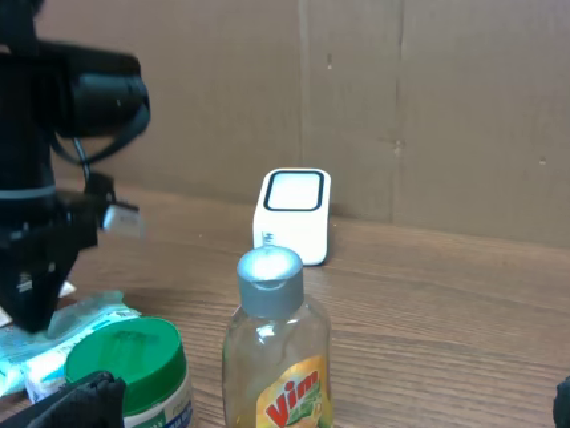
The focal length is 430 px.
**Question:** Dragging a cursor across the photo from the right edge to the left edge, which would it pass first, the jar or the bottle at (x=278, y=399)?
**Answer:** the bottle

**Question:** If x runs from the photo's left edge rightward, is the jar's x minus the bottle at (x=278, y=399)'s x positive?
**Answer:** no

